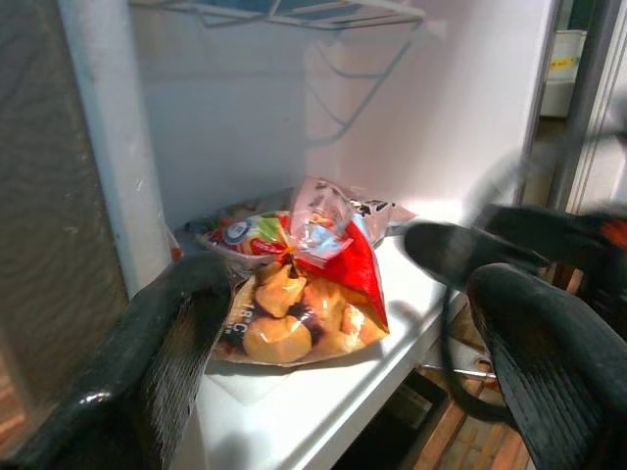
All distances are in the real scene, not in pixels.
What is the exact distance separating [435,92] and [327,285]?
0.27 m

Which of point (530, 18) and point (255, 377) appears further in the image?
point (530, 18)

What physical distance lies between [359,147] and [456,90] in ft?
0.41

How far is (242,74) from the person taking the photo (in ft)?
1.15

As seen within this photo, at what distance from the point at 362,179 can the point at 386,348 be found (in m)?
0.27

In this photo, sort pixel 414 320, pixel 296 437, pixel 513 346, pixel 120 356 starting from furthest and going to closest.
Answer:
pixel 414 320
pixel 296 437
pixel 513 346
pixel 120 356

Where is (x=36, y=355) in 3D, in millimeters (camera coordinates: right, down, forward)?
(-54, 23, 77)

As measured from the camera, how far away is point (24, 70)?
0.221ft

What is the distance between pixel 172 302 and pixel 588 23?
38.6cm

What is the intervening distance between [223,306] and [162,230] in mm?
23

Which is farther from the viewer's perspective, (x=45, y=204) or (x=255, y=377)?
(x=255, y=377)

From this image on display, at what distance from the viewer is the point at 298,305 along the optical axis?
8.14 inches

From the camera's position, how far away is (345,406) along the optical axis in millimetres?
206

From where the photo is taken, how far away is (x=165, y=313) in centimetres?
7.2

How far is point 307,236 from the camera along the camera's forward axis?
0.764 feet

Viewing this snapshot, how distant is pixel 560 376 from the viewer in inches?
2.65

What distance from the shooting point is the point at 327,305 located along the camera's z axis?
20.7 cm

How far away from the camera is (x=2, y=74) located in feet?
0.21

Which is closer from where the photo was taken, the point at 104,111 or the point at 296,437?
the point at 104,111

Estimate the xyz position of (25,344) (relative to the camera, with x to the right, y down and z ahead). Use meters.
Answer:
(-0.055, 0.020, 0.075)

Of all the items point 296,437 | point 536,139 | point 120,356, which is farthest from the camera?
point 536,139

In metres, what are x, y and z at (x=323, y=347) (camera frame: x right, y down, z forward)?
(0.003, 0.057, 0.205)
